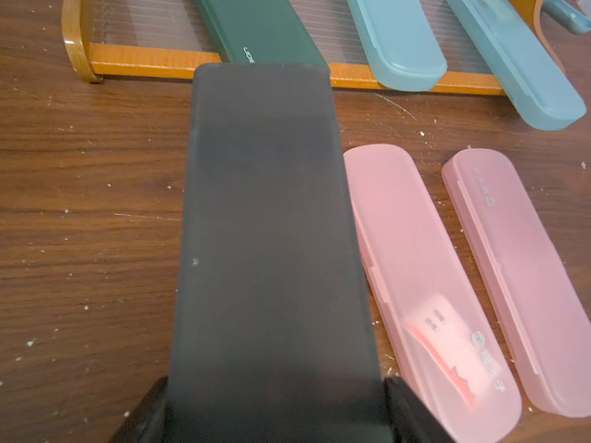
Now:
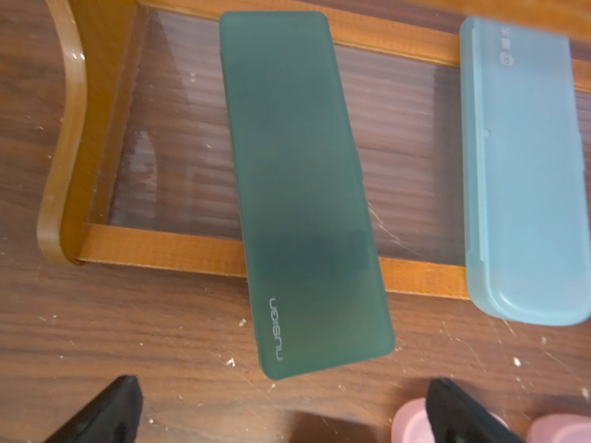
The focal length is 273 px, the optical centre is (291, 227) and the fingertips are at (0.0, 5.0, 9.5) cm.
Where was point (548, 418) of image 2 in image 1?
[450, 160]
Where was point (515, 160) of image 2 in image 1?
out of view
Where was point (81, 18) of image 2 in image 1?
out of view
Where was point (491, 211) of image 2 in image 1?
[373, 22]
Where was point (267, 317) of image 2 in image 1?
[244, 56]
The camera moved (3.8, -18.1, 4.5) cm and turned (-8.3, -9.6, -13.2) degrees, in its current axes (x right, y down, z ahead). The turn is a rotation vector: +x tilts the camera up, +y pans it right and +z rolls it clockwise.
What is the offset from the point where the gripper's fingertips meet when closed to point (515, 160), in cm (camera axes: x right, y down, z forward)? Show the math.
Match in image 1: out of view, so can't triangulate
Depth by eye ≈ 17.6 cm
Right of the camera ≈ 14.4 cm
Down from the camera ≈ -4.1 cm
Offset = (right, down, depth) − fingertips = (14.4, -4.1, 17.6) − (0.0, 5.0, 9.5) = (14.4, -9.1, 8.1) cm
Between the fingers? no
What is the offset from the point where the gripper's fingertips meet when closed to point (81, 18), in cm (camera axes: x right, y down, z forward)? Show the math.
Match in image 1: out of view, so can't triangulate
Depth by eye ≈ 13.8 cm
Right of the camera ≈ -10.6 cm
Down from the camera ≈ -9.9 cm
Offset = (right, down, depth) − fingertips = (-10.6, -9.9, 13.8) − (0.0, 5.0, 9.5) = (-10.6, -14.9, 4.3) cm
Between the fingers? no
